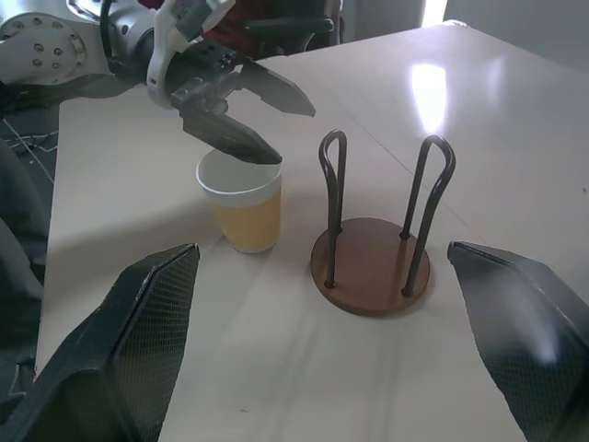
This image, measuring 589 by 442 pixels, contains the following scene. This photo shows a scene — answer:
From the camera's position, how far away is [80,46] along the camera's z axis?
10.32 inches

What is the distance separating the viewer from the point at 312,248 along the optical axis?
343 millimetres

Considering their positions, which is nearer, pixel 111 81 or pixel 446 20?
pixel 111 81

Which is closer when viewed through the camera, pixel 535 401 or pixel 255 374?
pixel 535 401

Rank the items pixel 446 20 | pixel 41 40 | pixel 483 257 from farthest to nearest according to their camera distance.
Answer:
1. pixel 446 20
2. pixel 41 40
3. pixel 483 257

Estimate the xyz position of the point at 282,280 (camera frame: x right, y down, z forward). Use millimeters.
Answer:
(-7, 51, 318)

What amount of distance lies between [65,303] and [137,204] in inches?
4.98

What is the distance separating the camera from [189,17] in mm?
233

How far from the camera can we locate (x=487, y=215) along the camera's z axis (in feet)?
1.190

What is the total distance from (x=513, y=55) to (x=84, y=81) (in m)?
0.707

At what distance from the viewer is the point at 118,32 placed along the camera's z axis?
10.40 inches

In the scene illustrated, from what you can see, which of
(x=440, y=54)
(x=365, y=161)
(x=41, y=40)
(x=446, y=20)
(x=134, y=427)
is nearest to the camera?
(x=134, y=427)

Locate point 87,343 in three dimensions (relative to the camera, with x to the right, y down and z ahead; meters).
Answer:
(-0.034, 0.020, 0.060)

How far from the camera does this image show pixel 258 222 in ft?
1.041

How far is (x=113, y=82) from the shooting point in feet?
0.972

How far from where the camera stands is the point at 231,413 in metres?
0.241

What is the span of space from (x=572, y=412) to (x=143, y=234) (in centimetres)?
36.0

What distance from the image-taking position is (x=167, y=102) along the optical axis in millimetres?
272

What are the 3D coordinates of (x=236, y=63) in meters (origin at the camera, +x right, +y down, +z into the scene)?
(-0.045, -0.127, 0.290)

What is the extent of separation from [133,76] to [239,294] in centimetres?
19.5

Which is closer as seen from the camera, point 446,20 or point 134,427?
point 134,427

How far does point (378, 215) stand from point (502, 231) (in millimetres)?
117
